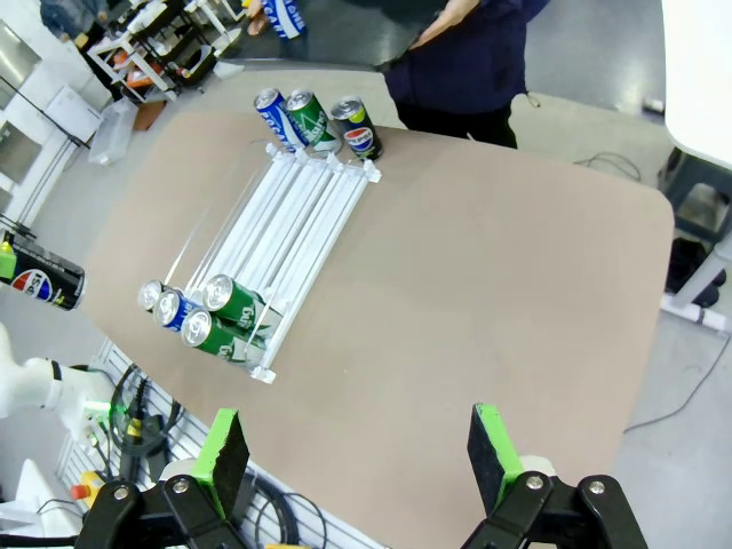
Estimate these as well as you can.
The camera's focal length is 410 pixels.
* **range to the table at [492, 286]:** 535 millimeters.
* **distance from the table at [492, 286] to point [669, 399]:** 1105 millimeters.
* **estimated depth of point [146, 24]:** 2201 millimeters.
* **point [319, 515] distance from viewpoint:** 630 millimeters.
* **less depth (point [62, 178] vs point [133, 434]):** Point [133, 434].
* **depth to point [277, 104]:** 641 millimeters.
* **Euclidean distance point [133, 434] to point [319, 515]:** 483 millimeters.
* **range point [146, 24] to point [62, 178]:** 1890 millimeters.
